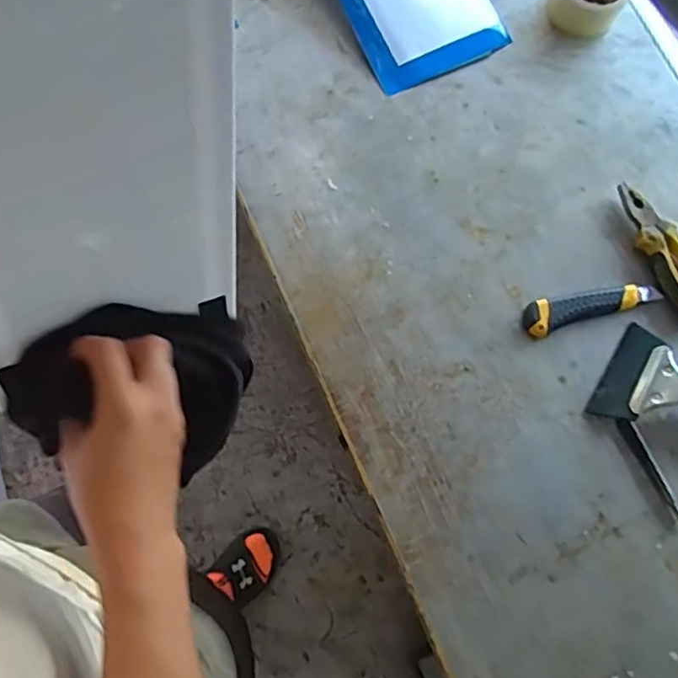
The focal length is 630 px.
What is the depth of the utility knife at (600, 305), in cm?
74.4
